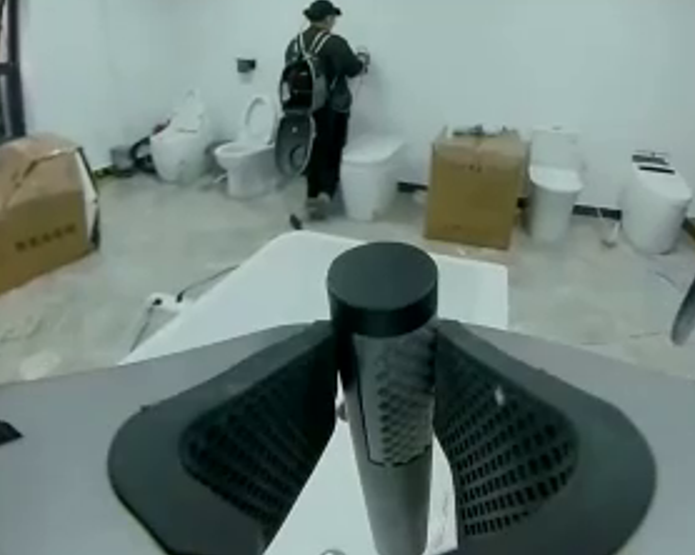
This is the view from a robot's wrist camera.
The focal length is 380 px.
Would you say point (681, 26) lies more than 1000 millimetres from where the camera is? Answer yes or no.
Yes.
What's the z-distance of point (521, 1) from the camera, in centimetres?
About 205.4 centimetres.
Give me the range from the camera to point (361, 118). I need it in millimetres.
About 2972 millimetres.
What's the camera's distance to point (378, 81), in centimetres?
About 275.3 centimetres.
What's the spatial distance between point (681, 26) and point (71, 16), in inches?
About 197.2 inches.
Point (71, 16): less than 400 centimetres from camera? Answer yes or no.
Yes.
